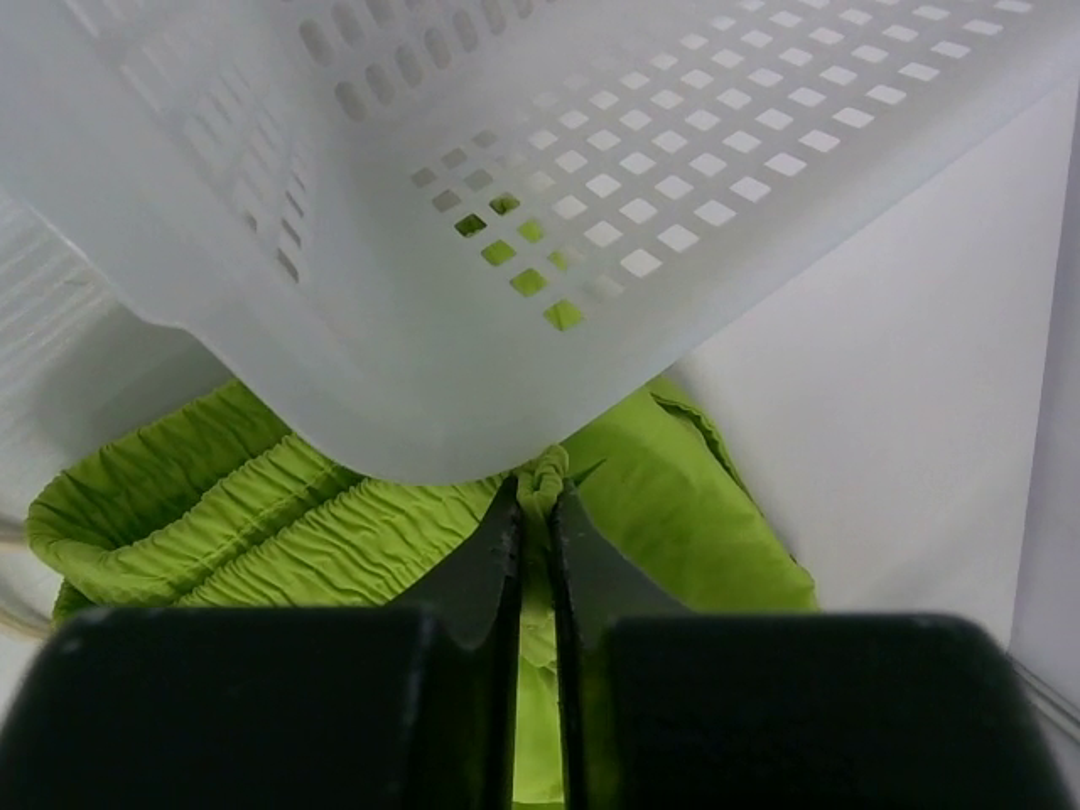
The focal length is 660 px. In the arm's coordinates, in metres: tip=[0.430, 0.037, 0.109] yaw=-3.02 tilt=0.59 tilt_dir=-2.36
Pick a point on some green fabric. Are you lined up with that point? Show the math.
Green fabric: at (208, 507)
Where the gripper would land: (402, 341)
Gap right in the image ≈ -0.070 m
Gap up in the image ≈ -0.034 m
Image right, in the arm's axes = (cos(yaw), sin(yaw)) = (cos(-3.02), sin(-3.02)) = (-0.993, -0.121)
Image up, in the arm's axes = (-sin(yaw), cos(yaw)) = (0.121, -0.993)
Move = gap right × image right + gap up × image up = -0.070 × (-0.993, -0.121) + (-0.034) × (0.121, -0.993) = (0.065, 0.042) m
Goal = tip + move = (0.430, 0.037) + (0.065, 0.042) = (0.495, 0.079) m
Length of the move = √(0.065² + 0.042²) = 0.077 m
Lined up (within 0.02 m)? 0.077 ≥ 0.02, so no
